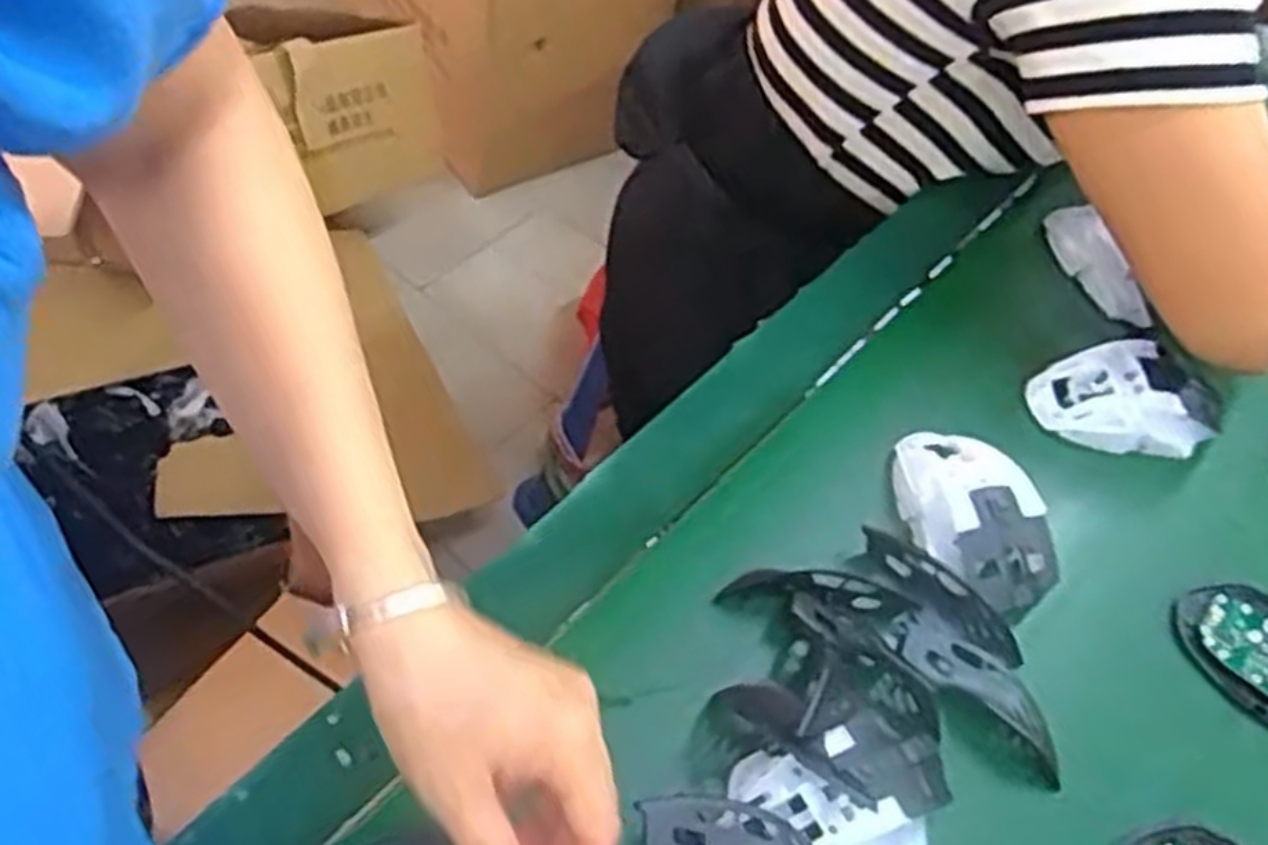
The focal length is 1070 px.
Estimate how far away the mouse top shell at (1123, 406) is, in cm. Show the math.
Endpoints: (1024, 387), (1219, 403)
Physical span ≈ 12.0 cm
Apparent span = sqrt((1219 - 1024)^2 + (403 - 387)^2) = 196 px
Distance from the camera = focal length * physical span / apparent span = 1070 * 12.0 / 196 = 65.5 cm
